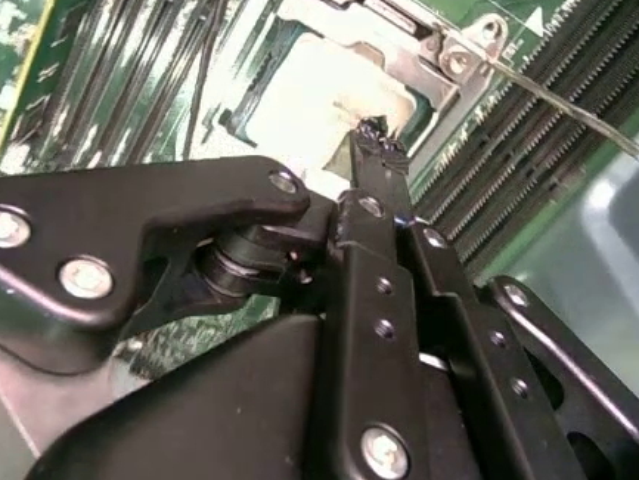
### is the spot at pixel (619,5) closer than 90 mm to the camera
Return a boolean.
False

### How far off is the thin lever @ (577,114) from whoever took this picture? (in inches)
7.1 in

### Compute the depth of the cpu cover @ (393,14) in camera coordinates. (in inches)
6.4 in

